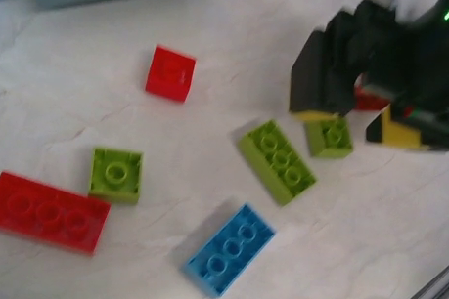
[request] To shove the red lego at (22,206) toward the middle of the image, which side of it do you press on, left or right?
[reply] left
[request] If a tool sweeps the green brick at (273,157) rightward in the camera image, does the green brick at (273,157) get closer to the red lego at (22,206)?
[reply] no
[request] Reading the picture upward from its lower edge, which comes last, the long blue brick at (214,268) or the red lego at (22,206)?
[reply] the red lego
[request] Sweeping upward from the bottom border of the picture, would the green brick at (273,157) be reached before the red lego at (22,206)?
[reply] no
